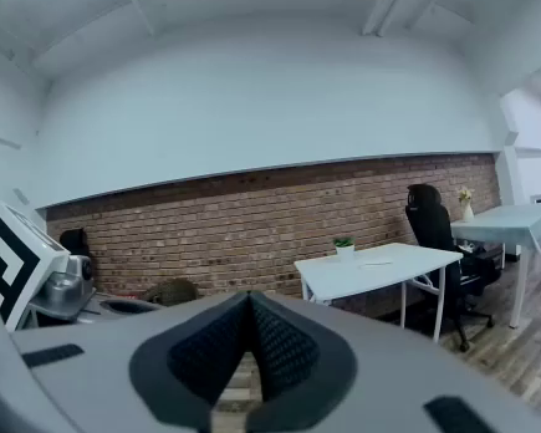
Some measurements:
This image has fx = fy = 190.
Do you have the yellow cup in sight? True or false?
false
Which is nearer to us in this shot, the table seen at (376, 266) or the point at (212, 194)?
The closer one is the table seen at (376, 266).
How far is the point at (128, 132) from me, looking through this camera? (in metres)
Estimated at 1.22 m.
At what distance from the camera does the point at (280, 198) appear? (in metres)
1.43 m or so.
